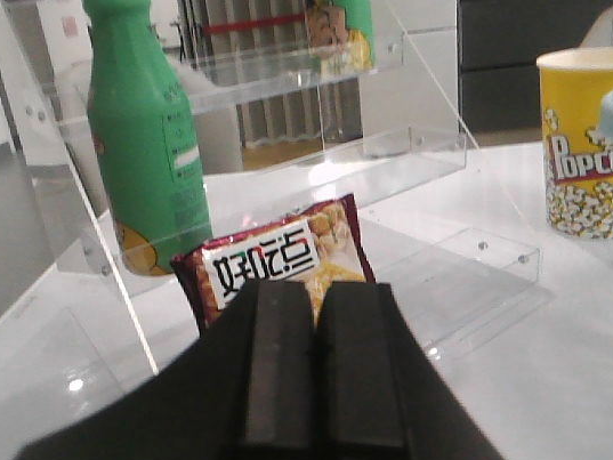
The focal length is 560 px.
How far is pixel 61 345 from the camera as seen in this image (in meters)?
0.516

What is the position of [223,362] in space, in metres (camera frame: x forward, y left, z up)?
(0.087, 0.013, -0.020)

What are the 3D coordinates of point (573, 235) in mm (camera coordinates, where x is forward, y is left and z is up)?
(588, -281, -6)

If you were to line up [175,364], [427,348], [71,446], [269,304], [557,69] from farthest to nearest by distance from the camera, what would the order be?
[557,69] > [427,348] > [269,304] > [175,364] > [71,446]

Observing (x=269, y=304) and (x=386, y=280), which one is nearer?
(x=269, y=304)

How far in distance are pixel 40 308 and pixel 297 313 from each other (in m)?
0.550

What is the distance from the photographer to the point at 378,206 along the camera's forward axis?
2.424ft

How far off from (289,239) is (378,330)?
11.23 inches

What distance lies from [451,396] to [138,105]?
30.8cm

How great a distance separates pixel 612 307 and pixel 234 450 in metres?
0.475

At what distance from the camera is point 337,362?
0.088 meters

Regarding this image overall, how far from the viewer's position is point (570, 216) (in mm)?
582

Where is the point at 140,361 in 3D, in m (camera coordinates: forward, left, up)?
(0.478, 0.137, -0.108)

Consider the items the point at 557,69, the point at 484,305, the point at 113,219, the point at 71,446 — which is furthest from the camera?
the point at 557,69

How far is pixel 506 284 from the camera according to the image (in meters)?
0.521

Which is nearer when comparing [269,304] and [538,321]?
[269,304]

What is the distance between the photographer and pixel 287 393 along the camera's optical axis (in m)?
0.083

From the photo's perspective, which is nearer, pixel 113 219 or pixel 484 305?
pixel 113 219

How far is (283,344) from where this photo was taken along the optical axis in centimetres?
9.6

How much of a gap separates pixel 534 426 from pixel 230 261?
0.218 m

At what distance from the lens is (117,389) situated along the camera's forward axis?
1.465ft

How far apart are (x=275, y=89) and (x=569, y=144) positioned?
29.7 centimetres

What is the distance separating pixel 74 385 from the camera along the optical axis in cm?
46.0
